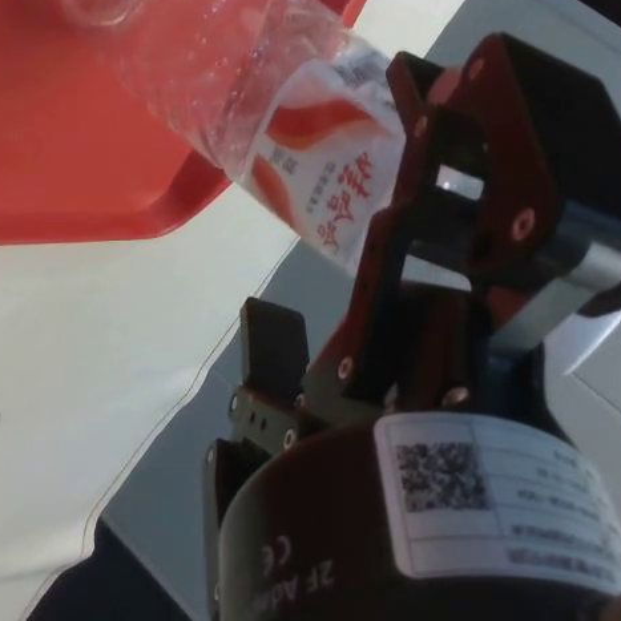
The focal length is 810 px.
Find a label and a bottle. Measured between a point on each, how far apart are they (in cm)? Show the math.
Label: at (330, 142), depth ≈ 25.3 cm
Bottle: at (250, 68), depth ≈ 26.5 cm
Gap in the image plane ≈ 3.7 cm
Depth gap = 26.5 − 25.3 = 1.2 cm
Straight-line distance = √(gap in the image plane² + depth gap²) = √(3.7² + 1.2²) = 3.9 cm
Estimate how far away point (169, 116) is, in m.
0.298
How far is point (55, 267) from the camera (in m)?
0.446
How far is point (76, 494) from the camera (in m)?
0.731
